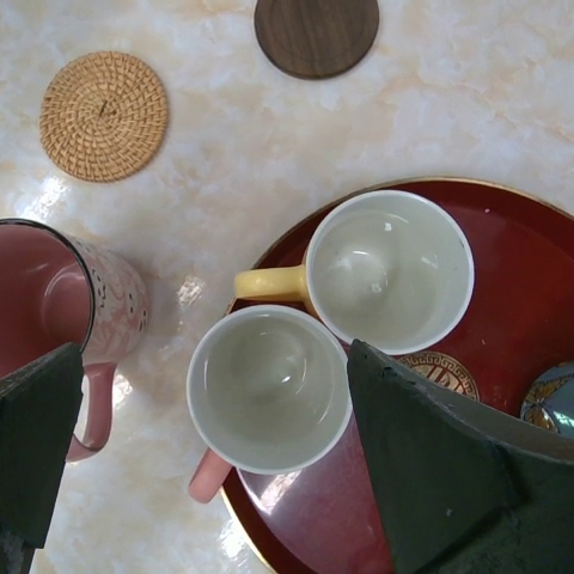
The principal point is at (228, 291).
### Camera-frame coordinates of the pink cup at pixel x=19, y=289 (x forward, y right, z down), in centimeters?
(30.4, -13.6, -0.1)

